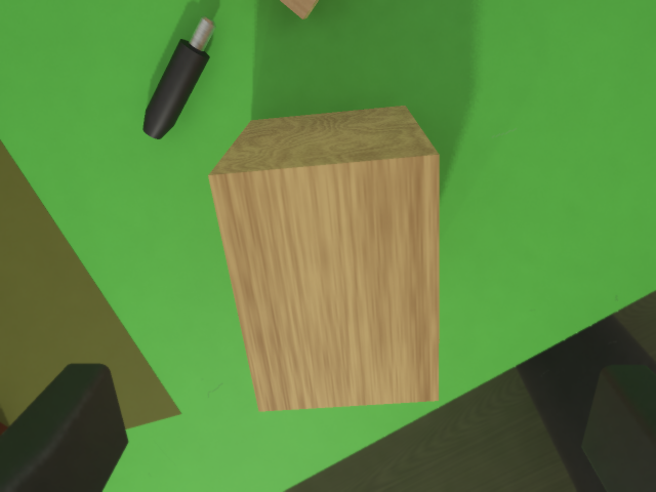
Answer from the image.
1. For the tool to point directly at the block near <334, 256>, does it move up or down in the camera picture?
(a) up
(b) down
(a) up
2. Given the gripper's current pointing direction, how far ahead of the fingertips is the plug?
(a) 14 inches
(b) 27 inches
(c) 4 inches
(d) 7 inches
(c) 4 inches
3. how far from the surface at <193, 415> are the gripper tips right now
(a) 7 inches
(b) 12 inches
(a) 7 inches
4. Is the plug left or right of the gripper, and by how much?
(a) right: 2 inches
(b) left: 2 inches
(b) left: 2 inches
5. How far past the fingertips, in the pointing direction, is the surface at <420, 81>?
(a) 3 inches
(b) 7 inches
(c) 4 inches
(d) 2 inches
(c) 4 inches
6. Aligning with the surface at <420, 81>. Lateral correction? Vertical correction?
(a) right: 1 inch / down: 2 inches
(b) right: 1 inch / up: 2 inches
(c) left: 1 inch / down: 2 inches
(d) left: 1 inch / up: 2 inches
(b) right: 1 inch / up: 2 inches
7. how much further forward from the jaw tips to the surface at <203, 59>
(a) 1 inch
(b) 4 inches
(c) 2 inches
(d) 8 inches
(b) 4 inches
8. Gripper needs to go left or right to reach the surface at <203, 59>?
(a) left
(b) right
(a) left
